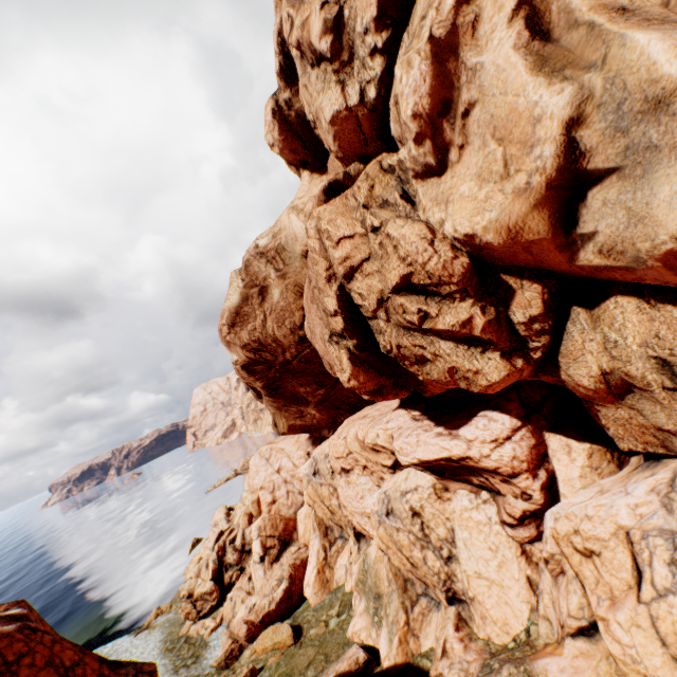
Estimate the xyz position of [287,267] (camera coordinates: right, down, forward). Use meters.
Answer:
(-3.23, -4.49, 21.28)

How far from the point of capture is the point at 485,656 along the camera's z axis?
45.2ft

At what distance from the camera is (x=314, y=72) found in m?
14.0

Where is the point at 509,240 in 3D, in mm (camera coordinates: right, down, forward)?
(3738, -2141, 7406)

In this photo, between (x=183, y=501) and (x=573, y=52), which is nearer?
(x=573, y=52)

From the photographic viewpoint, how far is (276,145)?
62.4 ft

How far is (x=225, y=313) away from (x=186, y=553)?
4098 centimetres

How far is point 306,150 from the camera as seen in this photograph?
19.5 metres

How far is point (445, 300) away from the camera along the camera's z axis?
943 cm

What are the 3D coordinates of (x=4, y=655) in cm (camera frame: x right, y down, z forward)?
(-811, 770, 823)

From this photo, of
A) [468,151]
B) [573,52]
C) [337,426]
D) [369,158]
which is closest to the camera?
[573,52]

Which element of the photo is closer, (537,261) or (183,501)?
(537,261)

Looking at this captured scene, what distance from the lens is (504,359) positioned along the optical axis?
953 cm

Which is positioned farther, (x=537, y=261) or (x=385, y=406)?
(x=385, y=406)

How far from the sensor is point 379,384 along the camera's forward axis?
1304cm

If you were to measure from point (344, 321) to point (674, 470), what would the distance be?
369 inches

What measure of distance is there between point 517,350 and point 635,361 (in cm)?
251

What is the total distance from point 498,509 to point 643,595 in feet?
26.6

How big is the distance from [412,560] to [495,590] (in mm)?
3988

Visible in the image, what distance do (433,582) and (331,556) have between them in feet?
44.1

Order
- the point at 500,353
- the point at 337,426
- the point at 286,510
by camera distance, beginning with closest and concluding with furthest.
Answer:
1. the point at 500,353
2. the point at 337,426
3. the point at 286,510

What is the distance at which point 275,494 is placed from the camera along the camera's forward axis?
35500mm

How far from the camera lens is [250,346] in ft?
77.7
